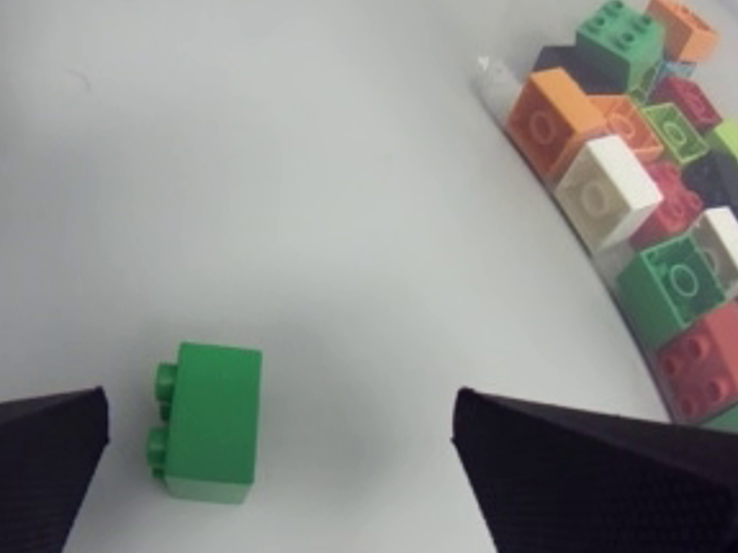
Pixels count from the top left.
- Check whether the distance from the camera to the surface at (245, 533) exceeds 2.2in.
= yep
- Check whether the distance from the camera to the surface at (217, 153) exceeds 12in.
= nope
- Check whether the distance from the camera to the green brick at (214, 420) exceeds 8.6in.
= nope
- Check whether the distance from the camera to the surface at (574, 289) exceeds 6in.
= yep
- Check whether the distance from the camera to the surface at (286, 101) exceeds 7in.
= yep
